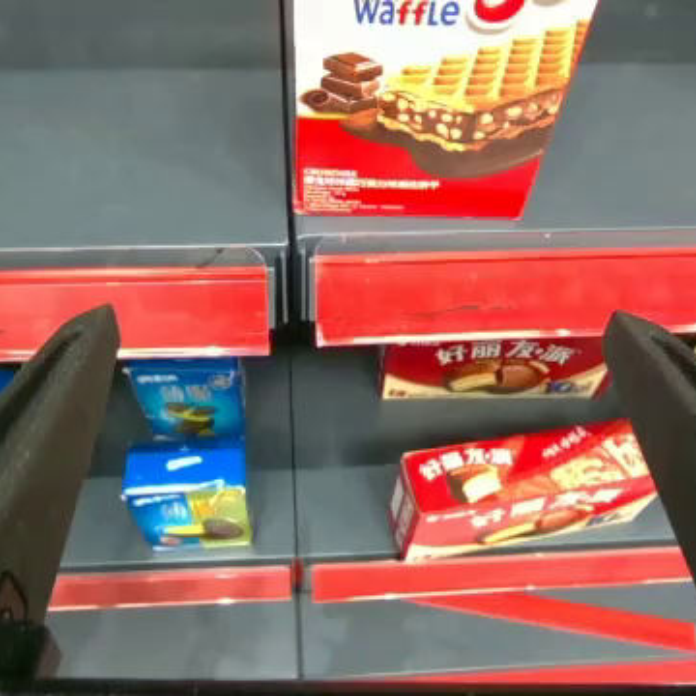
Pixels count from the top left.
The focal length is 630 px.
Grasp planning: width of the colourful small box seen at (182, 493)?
Maybe 9.5 cm.
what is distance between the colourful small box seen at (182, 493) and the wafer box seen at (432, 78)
38.0 cm or so.
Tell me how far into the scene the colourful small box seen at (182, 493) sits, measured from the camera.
50.0 cm from the camera.
